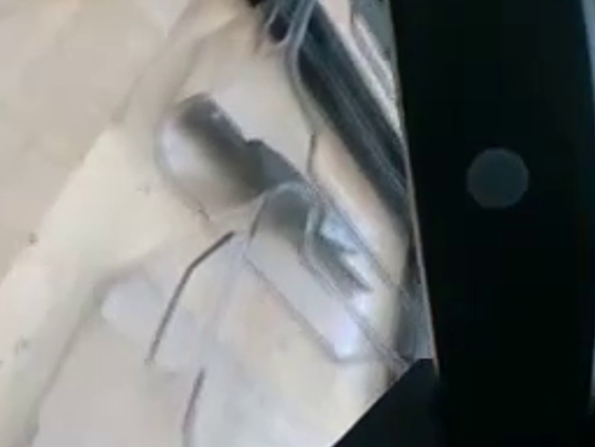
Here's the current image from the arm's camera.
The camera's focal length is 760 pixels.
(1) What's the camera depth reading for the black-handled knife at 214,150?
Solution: 496 mm
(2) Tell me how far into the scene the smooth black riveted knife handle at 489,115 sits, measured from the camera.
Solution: 67 mm
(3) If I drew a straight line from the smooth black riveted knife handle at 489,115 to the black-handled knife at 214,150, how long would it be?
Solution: 436 mm
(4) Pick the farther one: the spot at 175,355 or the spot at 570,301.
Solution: The spot at 175,355
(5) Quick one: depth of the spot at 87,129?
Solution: 413 mm
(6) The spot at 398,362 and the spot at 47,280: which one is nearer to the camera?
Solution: The spot at 47,280
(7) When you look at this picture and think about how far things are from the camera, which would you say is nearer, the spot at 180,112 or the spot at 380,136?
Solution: The spot at 180,112
